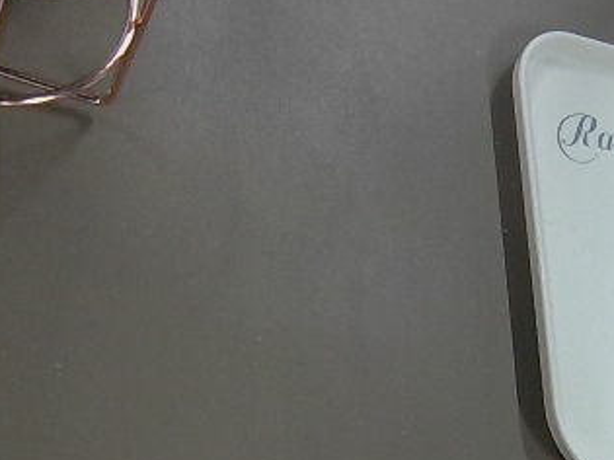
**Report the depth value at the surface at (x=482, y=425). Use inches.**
14.5

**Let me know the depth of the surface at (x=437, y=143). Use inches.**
16.2

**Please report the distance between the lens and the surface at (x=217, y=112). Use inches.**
14.6

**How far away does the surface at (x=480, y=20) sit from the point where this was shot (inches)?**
17.6

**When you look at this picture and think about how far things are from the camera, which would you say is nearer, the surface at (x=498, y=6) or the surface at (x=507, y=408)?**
surface at (x=507, y=408)

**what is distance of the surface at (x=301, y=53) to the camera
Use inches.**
15.6

